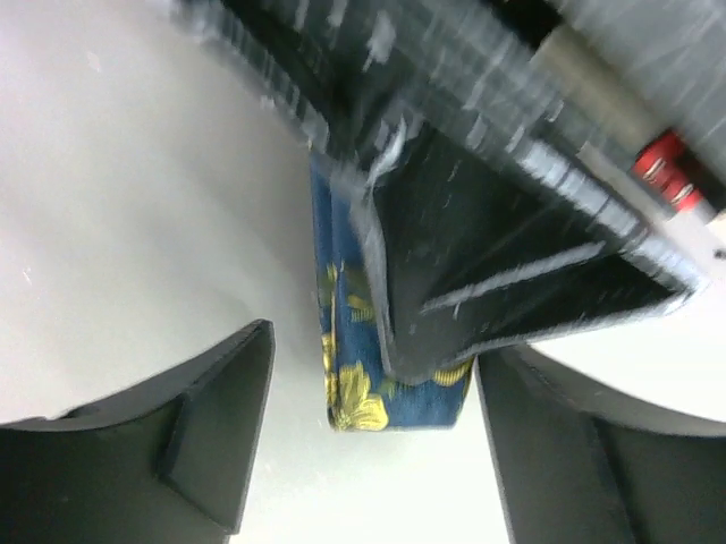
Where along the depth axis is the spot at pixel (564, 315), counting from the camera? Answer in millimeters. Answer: 98 mm from the camera.
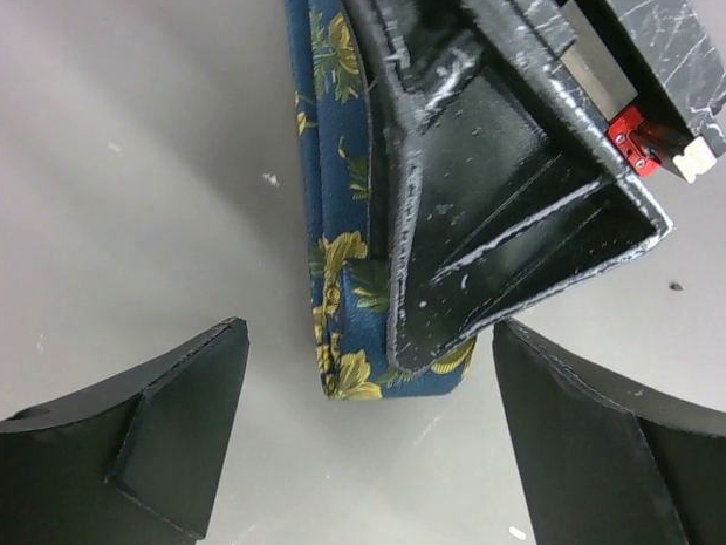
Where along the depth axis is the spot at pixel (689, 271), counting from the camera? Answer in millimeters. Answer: 210 mm from the camera.
